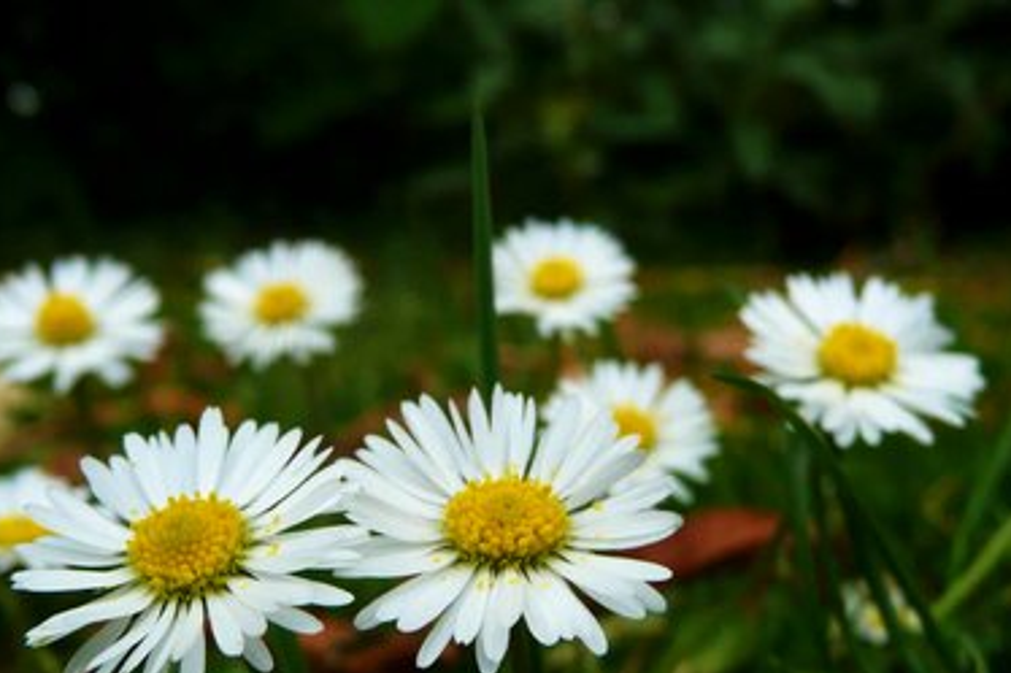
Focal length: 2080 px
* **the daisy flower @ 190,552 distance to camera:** 14.1 cm
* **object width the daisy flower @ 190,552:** 2.4 cm
